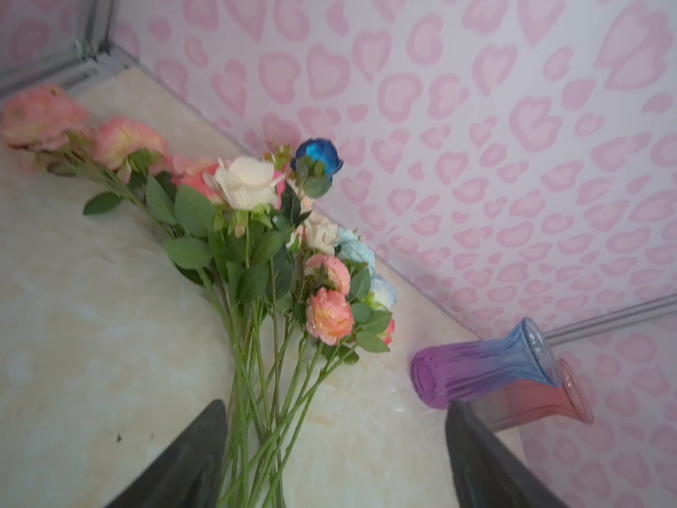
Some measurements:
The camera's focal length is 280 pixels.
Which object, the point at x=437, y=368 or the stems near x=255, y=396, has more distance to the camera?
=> point at x=437, y=368
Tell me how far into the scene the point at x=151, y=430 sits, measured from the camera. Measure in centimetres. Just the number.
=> 26.3
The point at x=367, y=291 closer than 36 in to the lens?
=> yep
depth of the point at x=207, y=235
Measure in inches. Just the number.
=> 12.8
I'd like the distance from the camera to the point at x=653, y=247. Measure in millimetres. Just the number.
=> 611
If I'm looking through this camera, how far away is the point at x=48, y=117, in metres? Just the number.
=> 0.258
